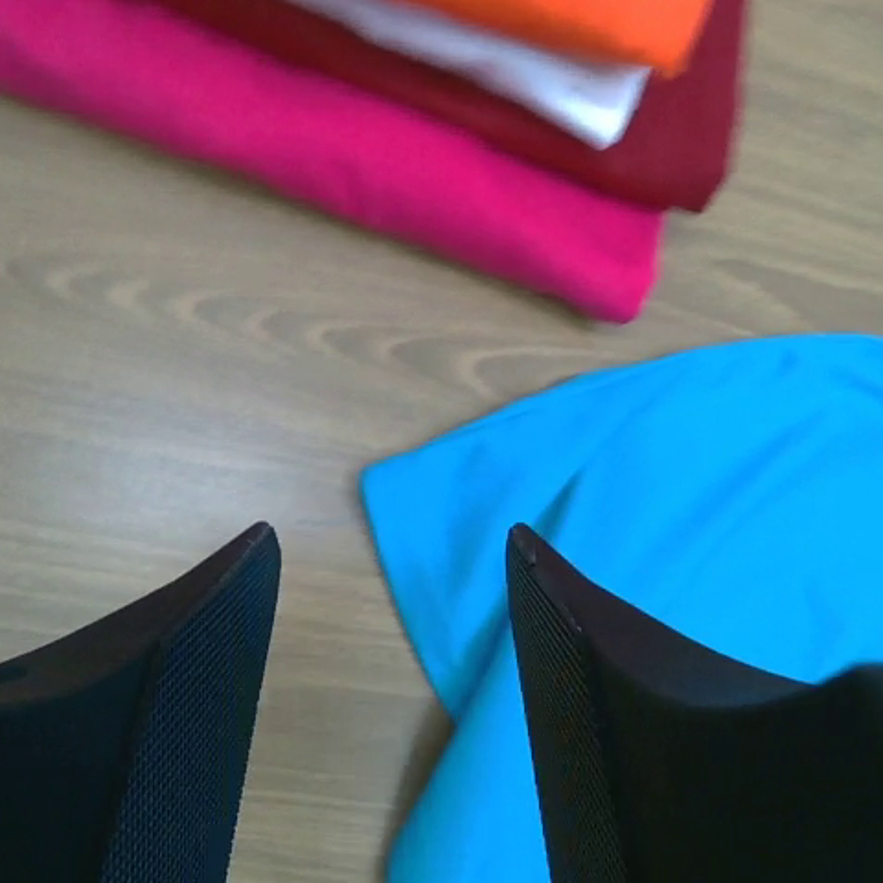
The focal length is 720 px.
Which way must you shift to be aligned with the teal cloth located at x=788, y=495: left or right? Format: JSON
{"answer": "right"}
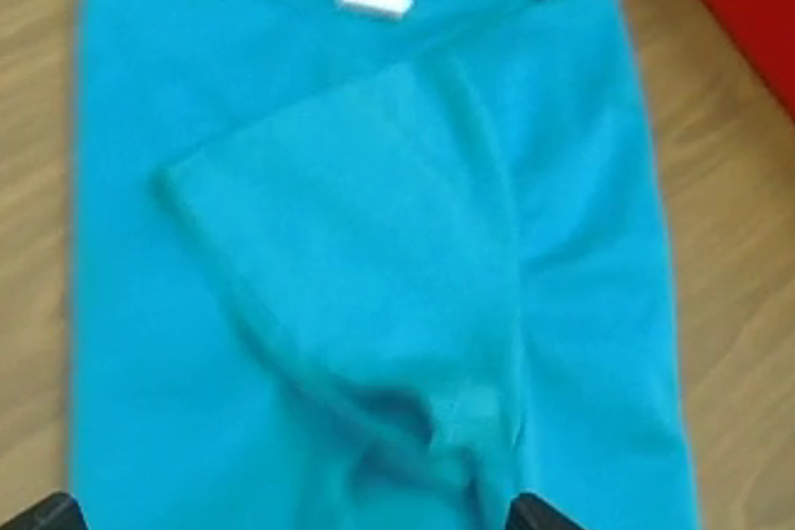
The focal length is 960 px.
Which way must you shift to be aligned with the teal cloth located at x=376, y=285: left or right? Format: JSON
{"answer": "right"}
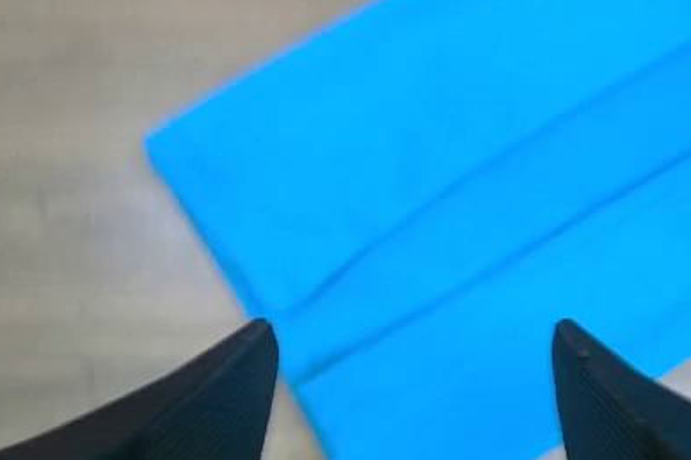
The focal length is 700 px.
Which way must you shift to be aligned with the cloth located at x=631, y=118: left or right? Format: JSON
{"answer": "right"}
